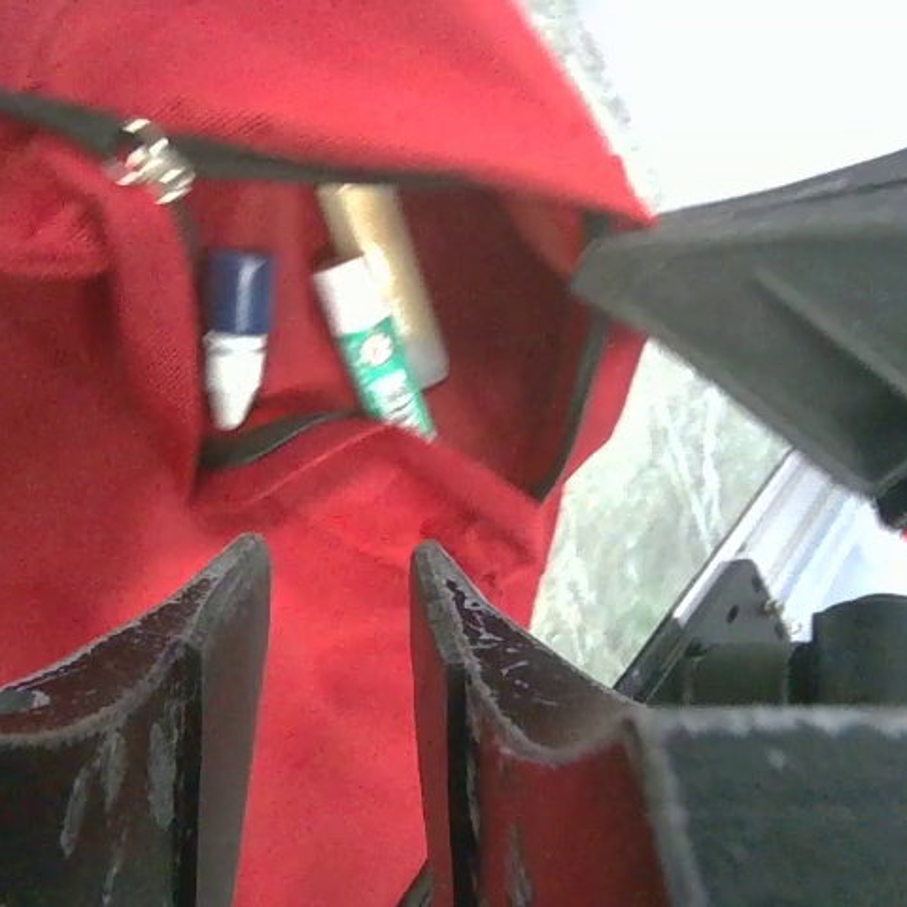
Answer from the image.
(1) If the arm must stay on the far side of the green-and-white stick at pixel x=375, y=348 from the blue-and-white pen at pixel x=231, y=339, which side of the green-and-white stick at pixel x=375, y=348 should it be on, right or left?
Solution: right
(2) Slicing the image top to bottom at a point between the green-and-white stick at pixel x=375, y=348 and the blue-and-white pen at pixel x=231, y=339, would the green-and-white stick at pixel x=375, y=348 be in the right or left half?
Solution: right
